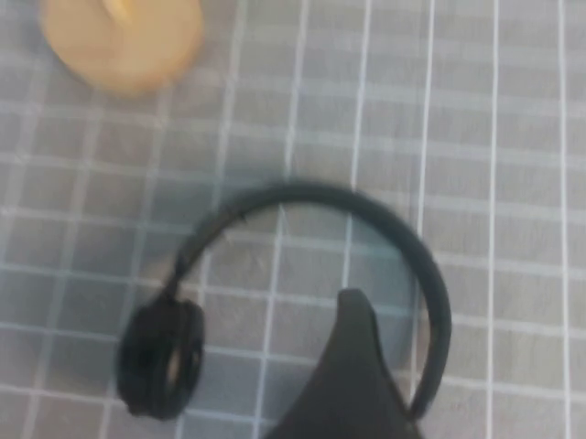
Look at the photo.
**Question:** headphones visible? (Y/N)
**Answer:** Y.

